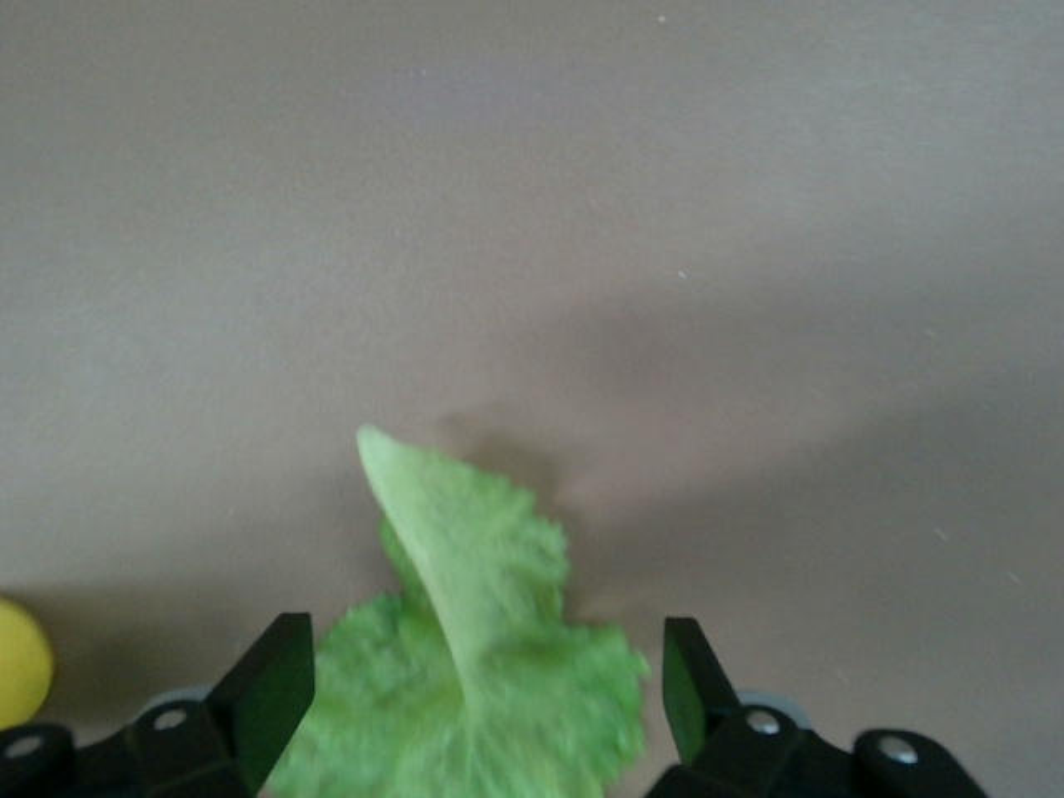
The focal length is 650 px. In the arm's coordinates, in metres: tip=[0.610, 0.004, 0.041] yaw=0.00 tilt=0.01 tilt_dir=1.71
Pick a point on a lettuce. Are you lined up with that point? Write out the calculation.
Lettuce: pixel (476, 664)
Going straight down, the gripper lands at: (497, 607)
Offset right in the picture ≈ -0.007 m
Offset up in the picture ≈ -0.019 m
Picture right, in the arm's axes = (cos(yaw), sin(yaw)) = (cos(0.00), sin(0.00)) = (1.000, 0.000)
Picture up, in the arm's axes = (-sin(yaw), cos(yaw)) = (0.000, 1.000)
Move = offset right × picture right + offset up × picture up = -0.007 × (1.000, 0.000) + (-0.019) × (0.000, 1.000) = (-0.007, -0.019) m
New position = tip + move = (0.610, 0.004) + (-0.007, -0.019) = (0.603, -0.015) m
Length of the move = √((-0.007)² + (-0.019)²) = 0.02025 m
Lined up (within 0.02 m)? 0.02025 ≥ 0.02, so no
